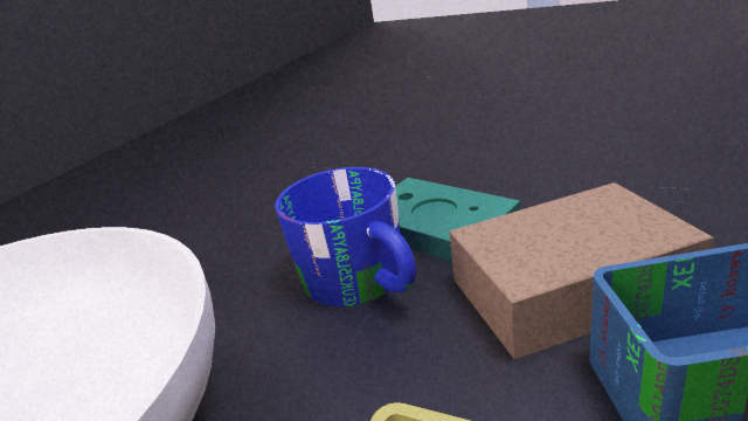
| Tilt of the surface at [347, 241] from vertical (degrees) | 2 |
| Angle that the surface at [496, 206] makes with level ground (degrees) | 0 |
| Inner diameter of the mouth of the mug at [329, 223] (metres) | 0.07 |
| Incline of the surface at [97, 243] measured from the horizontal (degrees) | 86 |
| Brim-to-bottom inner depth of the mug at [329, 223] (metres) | 0.06 |
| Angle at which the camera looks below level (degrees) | 28 |
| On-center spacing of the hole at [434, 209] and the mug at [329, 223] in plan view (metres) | 0.08 |
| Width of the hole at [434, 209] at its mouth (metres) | 0.03 |
